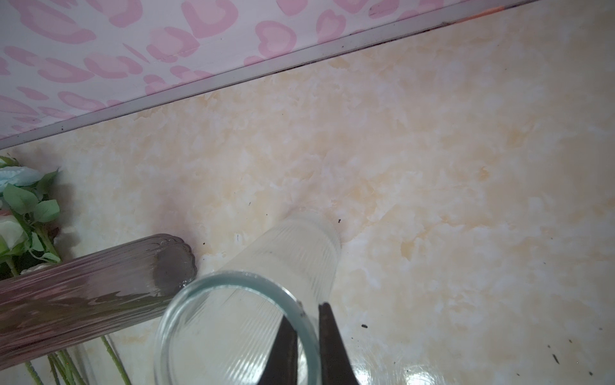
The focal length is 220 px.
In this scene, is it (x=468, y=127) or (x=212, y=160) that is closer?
(x=468, y=127)

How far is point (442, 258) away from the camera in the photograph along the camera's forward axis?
0.24 metres

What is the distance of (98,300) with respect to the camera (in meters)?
0.21

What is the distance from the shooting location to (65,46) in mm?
278

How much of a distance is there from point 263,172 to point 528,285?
32.2 cm

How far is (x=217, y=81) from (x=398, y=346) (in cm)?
42.1

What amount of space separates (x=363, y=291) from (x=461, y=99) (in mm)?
240

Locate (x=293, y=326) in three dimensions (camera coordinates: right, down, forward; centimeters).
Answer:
(-0.4, 4.6, 8.0)

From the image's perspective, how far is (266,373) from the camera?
60 mm

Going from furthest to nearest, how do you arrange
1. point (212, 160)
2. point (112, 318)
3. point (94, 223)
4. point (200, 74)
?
point (94, 223), point (200, 74), point (212, 160), point (112, 318)

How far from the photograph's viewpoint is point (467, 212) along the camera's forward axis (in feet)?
0.78

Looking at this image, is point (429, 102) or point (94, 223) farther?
point (94, 223)

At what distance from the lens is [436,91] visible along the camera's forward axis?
25.6 cm

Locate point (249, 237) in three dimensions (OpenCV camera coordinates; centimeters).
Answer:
(-7.8, 5.8, 30.1)

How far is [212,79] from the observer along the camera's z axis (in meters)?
0.34

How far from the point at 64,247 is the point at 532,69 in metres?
0.73

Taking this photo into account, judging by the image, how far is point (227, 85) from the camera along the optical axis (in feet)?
1.09
